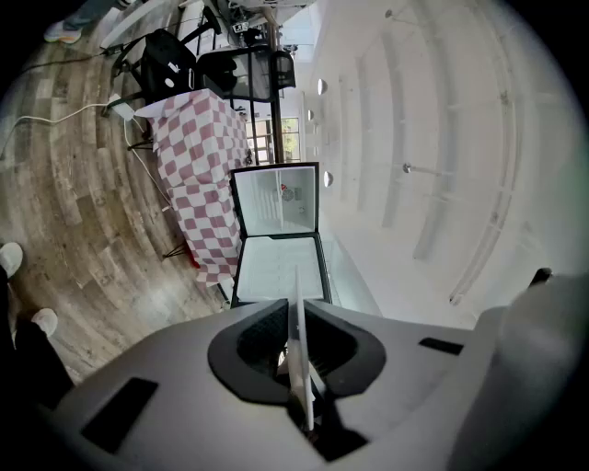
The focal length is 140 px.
Which is further into the scene, the point at (180, 269) or the point at (206, 212)? Answer in a sentence. Of the point at (180, 269) and the point at (206, 212), the more distant from the viewpoint is the point at (180, 269).
How far would I have to move to get from the point at (308, 283) to the point at (219, 265) in a straight line (cm)? Answer in a sentence. Going straight from the point at (308, 283) to the point at (219, 265) covers 59.6 cm.
Compute the depth of the point at (219, 265) in camera coordinates. Report lengths in cm. Answer in a sentence. The camera sees the point at (219, 265) at a depth of 83.5 cm.
